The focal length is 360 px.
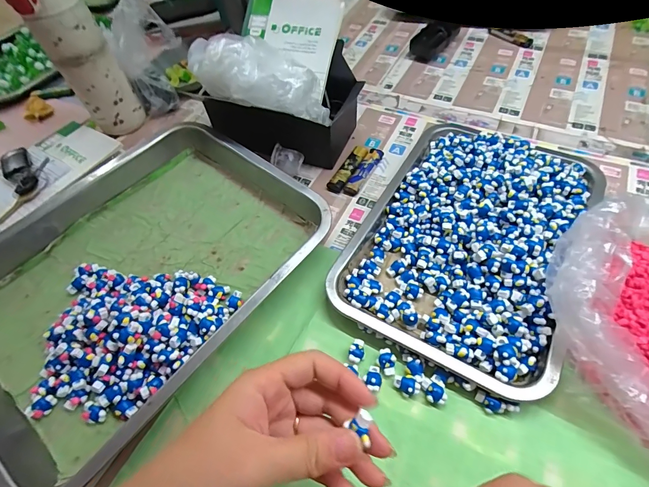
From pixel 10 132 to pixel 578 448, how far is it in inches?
33.66

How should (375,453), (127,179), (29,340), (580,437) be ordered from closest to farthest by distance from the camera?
(375,453) < (580,437) < (29,340) < (127,179)

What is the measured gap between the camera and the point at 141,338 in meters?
0.316

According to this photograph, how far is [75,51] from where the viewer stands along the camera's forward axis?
1.378 ft

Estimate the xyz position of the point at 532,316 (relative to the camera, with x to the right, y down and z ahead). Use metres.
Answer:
(0.183, 0.064, 0.315)

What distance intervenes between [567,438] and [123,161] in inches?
20.86

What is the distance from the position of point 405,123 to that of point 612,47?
39.2 centimetres

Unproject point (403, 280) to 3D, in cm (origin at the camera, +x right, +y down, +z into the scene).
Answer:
(8.0, 3.7, 36.1)

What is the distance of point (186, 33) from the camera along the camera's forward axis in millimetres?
681

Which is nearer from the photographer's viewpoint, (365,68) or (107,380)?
(107,380)

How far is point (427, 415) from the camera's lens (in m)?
0.293

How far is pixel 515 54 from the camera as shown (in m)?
0.603

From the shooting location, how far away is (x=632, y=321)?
11.72 inches

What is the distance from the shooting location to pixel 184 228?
0.426 metres

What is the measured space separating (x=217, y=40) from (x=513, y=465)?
495 mm

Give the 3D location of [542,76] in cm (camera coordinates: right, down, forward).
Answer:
(33.9, -26.0, 55.8)

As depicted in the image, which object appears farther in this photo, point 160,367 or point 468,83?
point 468,83

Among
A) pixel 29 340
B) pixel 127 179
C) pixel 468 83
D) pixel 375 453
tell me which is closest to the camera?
pixel 375 453

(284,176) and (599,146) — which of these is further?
(599,146)

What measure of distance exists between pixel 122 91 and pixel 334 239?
0.359 metres

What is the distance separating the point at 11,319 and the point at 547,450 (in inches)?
20.15

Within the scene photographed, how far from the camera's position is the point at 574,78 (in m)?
0.549

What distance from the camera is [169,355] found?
0.311m
